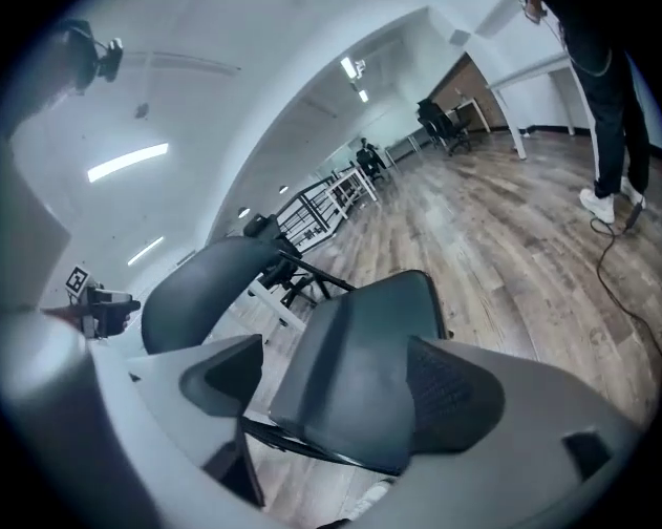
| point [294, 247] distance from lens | 1.48 m. |
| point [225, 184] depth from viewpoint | 3.02 m. |
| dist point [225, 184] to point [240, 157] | 0.86 m. |
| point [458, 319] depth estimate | 0.54 m. |
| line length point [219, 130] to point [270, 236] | 2.84 m. |
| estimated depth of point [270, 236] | 1.75 m. |
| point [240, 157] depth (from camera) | 2.52 m. |
